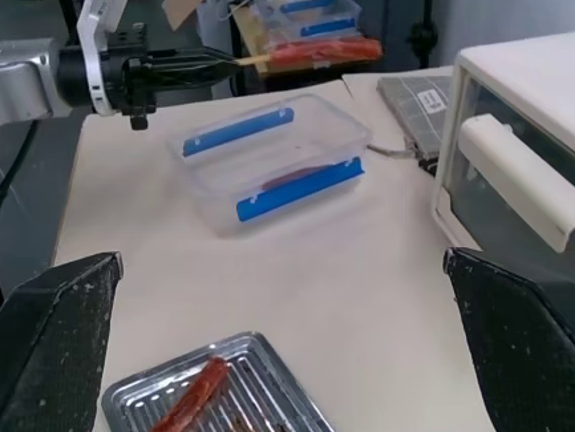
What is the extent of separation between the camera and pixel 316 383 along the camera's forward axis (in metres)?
0.42

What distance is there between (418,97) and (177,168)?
363 mm

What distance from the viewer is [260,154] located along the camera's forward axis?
2.256 ft

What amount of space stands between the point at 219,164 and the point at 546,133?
399 millimetres

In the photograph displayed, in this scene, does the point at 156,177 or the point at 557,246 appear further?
the point at 156,177

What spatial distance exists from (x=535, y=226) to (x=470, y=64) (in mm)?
170

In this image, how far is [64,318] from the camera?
0.240ft

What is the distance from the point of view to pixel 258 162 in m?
0.68

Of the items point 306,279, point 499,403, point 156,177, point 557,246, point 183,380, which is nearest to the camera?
point 499,403

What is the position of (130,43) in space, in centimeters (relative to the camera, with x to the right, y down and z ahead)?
(-13.2, -14.6, 43.9)

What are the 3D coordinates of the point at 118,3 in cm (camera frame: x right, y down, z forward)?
(-13.6, -17.1, 41.8)

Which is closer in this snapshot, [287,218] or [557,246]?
[557,246]

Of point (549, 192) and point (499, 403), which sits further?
point (549, 192)

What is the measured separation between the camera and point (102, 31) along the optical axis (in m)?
0.43

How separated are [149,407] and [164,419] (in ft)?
0.08

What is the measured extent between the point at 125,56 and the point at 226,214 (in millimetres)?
214

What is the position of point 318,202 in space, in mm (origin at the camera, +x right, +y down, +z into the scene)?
(34, -15, 608)

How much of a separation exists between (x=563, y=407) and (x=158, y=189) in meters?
0.60

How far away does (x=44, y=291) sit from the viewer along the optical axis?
0.07 m

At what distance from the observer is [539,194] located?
12.70 inches

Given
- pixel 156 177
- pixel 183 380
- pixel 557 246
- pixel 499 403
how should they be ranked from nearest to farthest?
pixel 499 403, pixel 557 246, pixel 183 380, pixel 156 177

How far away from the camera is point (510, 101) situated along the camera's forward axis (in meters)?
0.39

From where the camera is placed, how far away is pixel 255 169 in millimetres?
668
